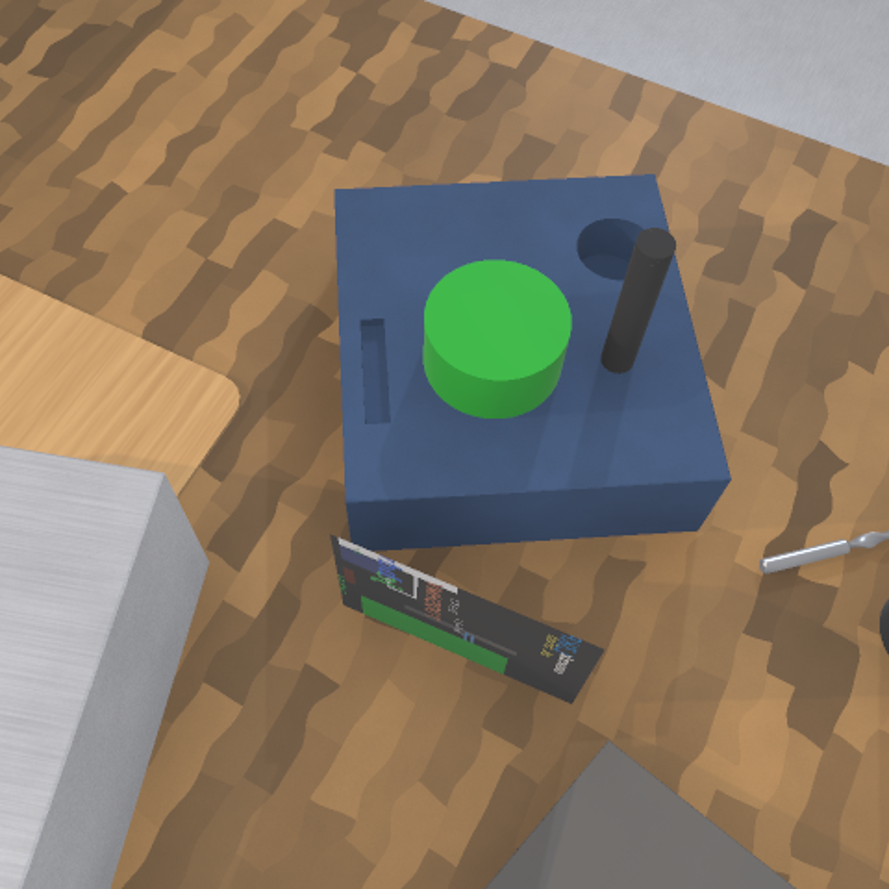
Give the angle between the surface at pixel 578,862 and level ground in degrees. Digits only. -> 13
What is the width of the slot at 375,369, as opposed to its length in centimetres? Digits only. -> 1.0
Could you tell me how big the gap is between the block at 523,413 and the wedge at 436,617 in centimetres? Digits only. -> 0.5
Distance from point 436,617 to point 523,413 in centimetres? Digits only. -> 8.5
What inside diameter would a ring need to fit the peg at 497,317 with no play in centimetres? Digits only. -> 5.5
